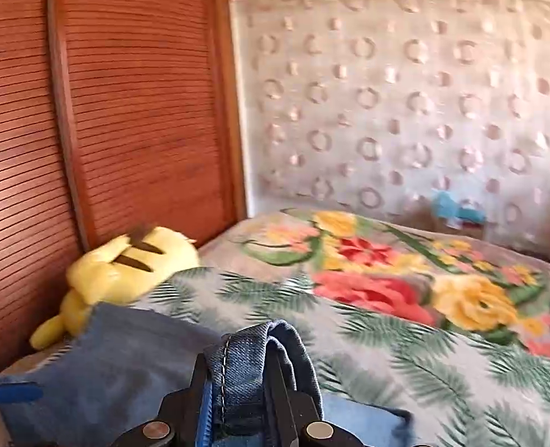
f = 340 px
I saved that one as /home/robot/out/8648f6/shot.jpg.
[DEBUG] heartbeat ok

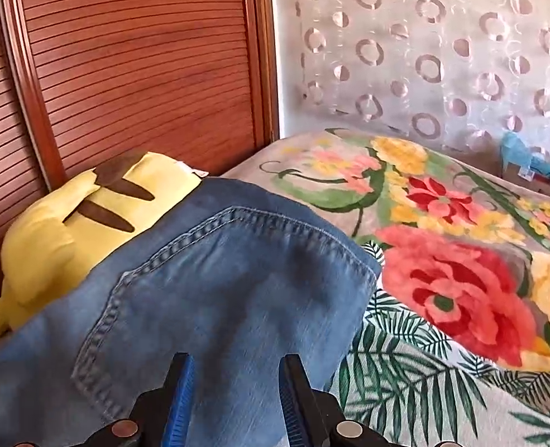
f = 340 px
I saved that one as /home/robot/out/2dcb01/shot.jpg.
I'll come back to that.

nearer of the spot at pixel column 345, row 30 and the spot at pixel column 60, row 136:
The spot at pixel column 60, row 136
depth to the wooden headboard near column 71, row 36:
19.9 inches
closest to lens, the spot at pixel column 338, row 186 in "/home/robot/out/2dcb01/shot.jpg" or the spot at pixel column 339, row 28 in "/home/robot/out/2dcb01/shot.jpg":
The spot at pixel column 338, row 186 in "/home/robot/out/2dcb01/shot.jpg"
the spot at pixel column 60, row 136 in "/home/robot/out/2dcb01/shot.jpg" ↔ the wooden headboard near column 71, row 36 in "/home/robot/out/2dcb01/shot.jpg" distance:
7.6 inches
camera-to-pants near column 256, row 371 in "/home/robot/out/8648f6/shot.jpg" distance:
4.1 inches
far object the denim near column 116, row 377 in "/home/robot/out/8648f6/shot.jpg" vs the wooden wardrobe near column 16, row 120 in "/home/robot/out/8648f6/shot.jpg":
The wooden wardrobe
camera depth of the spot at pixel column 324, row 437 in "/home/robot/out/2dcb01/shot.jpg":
2.9 inches
